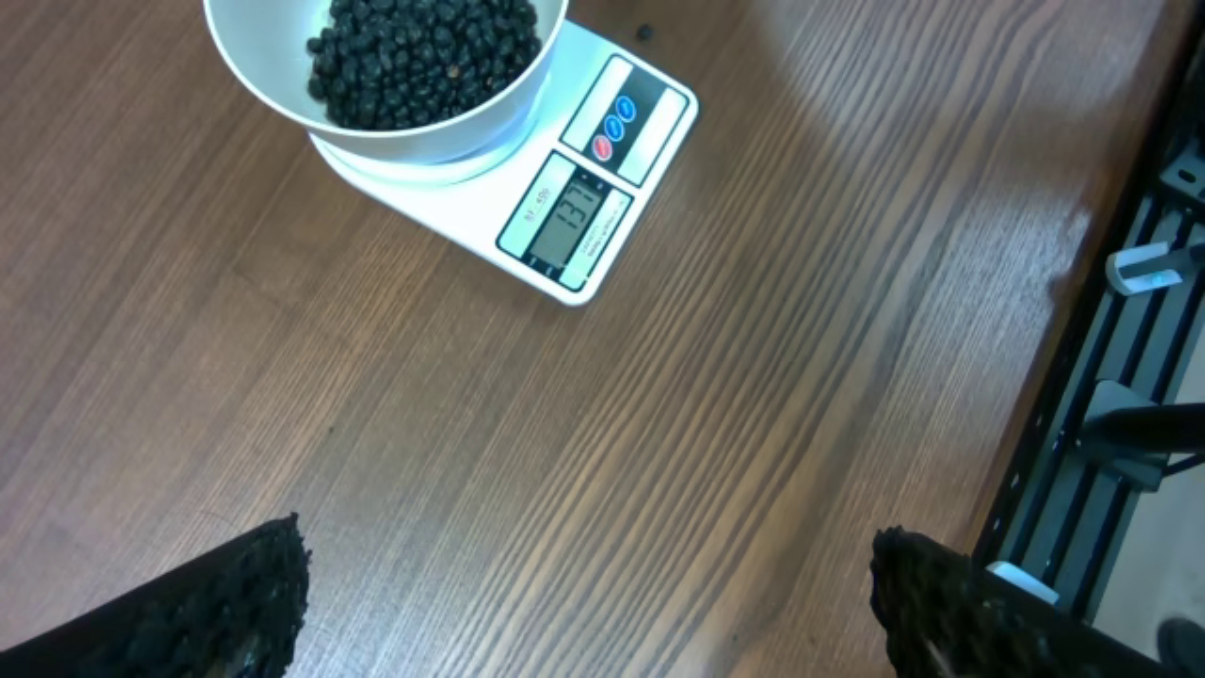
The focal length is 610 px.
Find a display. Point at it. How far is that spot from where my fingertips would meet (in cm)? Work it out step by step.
Where the fingertips would meet: at (598, 557), depth ≈ 9.5 cm
Display: at (578, 204), depth ≈ 34.8 cm
Ahead = object depth - fingertip depth = 34.8 - 9.5 = 25.3 cm
Right of the fingertips ≈ -1.4 cm
Down from the fingertips ≈ -11.2 cm
Total distance = sqrt(ahead^2 + right^2 + down^2) = sqrt(25.3^2 + (-1.4)^2 + (-11.2)^2) = 27.7 cm
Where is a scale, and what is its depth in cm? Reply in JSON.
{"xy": [537, 200], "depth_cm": 34.3}
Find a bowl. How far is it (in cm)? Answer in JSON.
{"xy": [260, 29], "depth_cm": 29.7}
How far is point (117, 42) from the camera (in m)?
0.37
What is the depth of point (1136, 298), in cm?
35.5
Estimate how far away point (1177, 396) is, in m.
0.35
